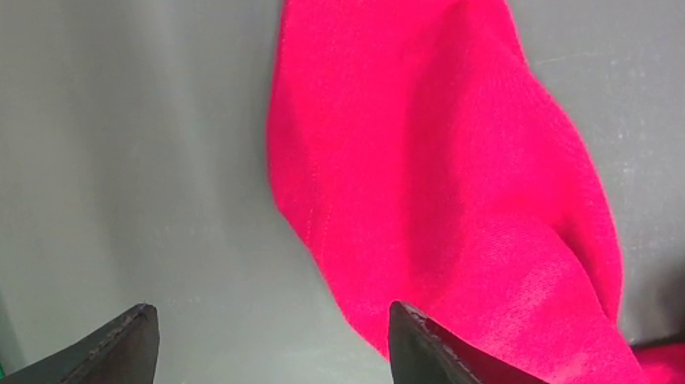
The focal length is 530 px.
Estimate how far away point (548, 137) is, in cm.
15.7
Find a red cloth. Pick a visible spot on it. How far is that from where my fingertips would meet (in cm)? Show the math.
Where the fingertips would meet: at (270, 316), depth ≈ 14.9 cm
Red cloth: at (435, 180), depth ≈ 16.3 cm
Ahead = object depth − fingertip depth = 16.3 − 14.9 = 1.4 cm
Right of the fingertips ≈ 5.2 cm
Down from the fingertips ≈ -4.1 cm
Distance = √(ahead² + right² + down²) = √(1.4² + 5.2² + (-4.1)²) = 6.8 cm
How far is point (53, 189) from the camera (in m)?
0.188
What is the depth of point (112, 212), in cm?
19.0
